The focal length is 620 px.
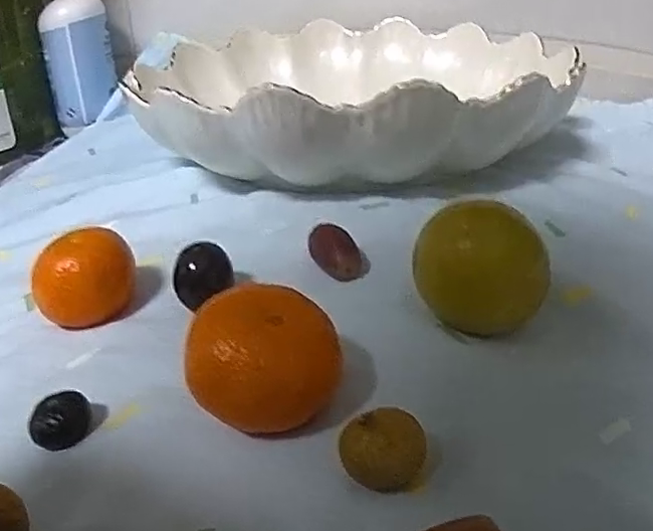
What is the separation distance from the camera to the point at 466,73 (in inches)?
18.10

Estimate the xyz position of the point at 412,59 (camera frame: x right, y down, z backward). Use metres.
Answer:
(0.065, -0.172, -0.488)

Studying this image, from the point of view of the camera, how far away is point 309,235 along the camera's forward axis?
0.27 metres

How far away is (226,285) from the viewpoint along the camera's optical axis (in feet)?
0.80

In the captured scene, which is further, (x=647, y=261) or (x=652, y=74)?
(x=652, y=74)

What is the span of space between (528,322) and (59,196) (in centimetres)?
30.6

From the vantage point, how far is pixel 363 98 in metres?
0.48

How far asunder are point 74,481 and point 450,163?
0.766 feet

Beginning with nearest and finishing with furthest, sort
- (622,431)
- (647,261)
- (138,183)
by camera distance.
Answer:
1. (622,431)
2. (647,261)
3. (138,183)

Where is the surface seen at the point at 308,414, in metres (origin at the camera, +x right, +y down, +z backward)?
(-0.005, 0.043, -0.174)

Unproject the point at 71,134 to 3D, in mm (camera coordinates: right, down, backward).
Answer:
(-230, -133, -532)

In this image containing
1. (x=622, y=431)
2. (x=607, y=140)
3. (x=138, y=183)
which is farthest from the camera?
(x=607, y=140)

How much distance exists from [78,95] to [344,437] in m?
0.46

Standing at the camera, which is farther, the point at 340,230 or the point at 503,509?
the point at 340,230

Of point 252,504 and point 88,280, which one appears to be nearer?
point 252,504

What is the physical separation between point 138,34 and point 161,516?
1.683 ft

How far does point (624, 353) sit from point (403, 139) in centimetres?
14.3

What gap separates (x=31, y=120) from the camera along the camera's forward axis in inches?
20.01

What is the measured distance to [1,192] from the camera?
0.41m

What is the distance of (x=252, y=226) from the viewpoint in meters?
0.31

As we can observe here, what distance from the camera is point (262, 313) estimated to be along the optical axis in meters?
0.18

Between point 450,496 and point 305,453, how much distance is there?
0.04 meters

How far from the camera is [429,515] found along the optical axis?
148 millimetres
